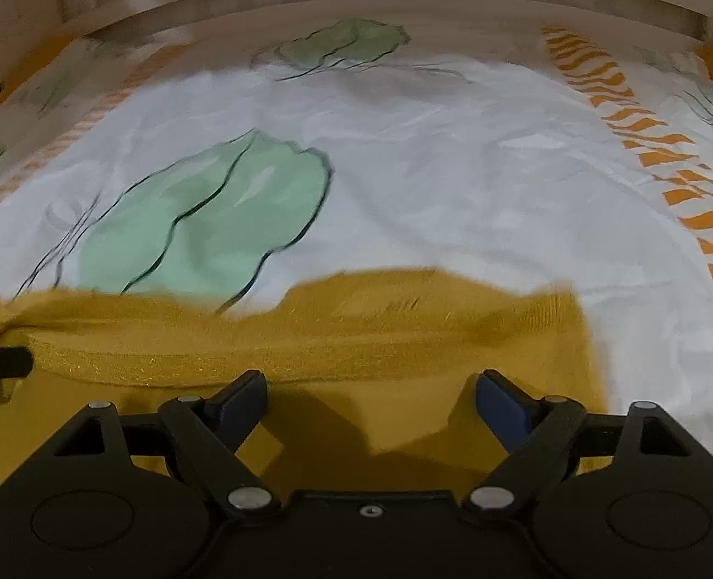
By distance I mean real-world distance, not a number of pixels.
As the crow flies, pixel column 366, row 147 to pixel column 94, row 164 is 0.34 meters.
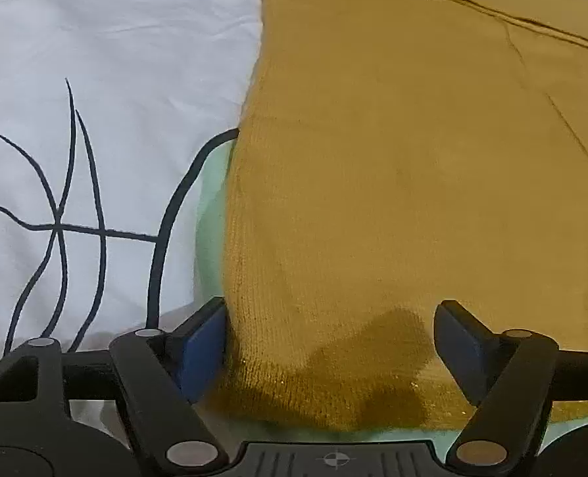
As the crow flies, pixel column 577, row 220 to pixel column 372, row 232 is 0.11 meters.
